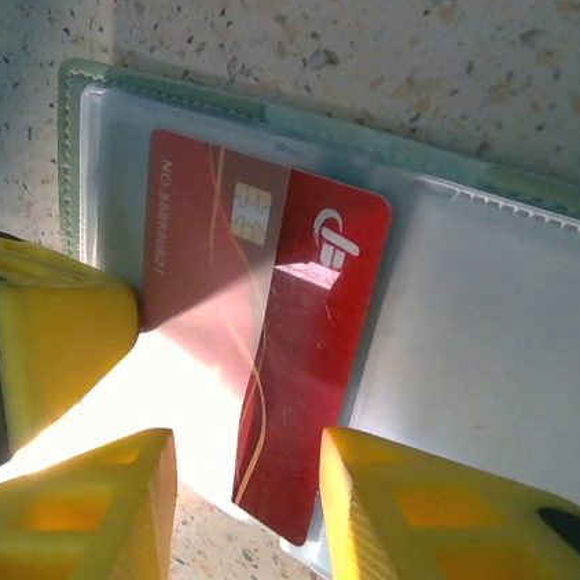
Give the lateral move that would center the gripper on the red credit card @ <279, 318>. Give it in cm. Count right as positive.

0.7

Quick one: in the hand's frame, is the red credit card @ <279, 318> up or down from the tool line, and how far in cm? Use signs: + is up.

1.3

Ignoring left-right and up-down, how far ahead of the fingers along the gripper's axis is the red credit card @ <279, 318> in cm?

2.4

